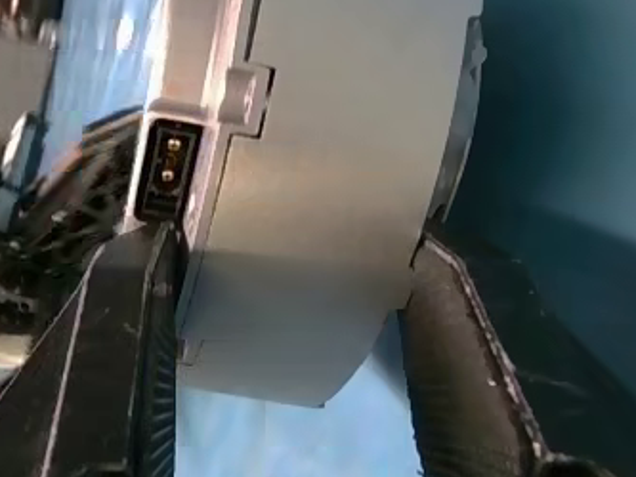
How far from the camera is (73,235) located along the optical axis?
0.236 metres

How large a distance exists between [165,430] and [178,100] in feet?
0.136

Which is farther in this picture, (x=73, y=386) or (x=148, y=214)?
(x=148, y=214)

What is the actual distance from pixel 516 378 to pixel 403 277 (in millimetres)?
25

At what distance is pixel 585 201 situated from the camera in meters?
0.108

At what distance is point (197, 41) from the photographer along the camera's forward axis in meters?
0.094

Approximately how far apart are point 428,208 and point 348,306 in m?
0.015

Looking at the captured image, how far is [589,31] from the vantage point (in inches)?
4.35

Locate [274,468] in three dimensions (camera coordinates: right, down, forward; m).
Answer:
(-0.011, 0.056, 0.188)

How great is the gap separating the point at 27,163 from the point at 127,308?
209 mm

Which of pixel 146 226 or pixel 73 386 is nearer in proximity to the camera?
pixel 73 386

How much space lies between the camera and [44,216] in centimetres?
23.5

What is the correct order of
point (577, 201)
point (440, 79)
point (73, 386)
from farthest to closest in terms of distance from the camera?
1. point (577, 201)
2. point (440, 79)
3. point (73, 386)

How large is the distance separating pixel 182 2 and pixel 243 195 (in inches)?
1.12

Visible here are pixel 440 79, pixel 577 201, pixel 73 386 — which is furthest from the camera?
pixel 577 201

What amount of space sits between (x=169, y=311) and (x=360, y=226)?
24 mm

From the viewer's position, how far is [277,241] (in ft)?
0.291

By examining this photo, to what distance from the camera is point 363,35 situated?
85mm

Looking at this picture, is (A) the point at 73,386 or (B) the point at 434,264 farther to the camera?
(B) the point at 434,264

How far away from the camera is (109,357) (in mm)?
68

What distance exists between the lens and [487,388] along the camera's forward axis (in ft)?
0.231

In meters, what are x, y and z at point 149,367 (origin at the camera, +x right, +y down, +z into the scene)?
(-0.015, 0.012, 0.068)

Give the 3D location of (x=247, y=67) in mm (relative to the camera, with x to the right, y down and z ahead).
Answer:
(-8, -19, 83)
